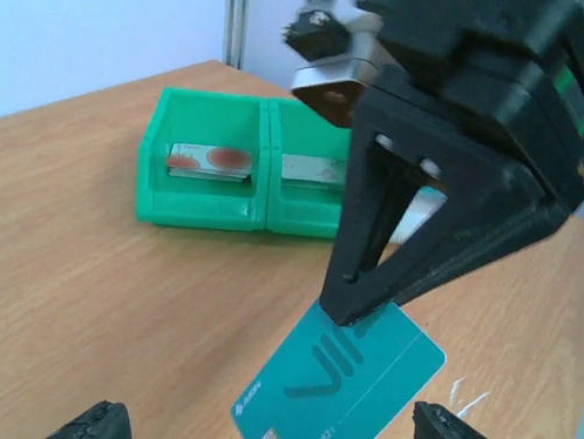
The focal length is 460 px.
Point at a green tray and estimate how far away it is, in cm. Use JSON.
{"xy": [190, 116], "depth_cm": 52.9}
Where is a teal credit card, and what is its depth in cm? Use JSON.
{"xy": [333, 386], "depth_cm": 16.6}
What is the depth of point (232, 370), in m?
0.343
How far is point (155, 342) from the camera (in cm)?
35.4
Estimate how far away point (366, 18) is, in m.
0.176
